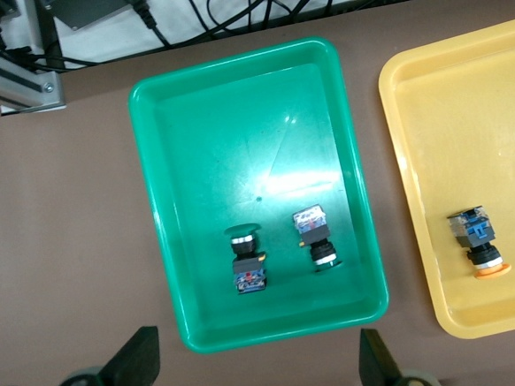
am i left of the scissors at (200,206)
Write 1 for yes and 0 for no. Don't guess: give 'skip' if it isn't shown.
skip
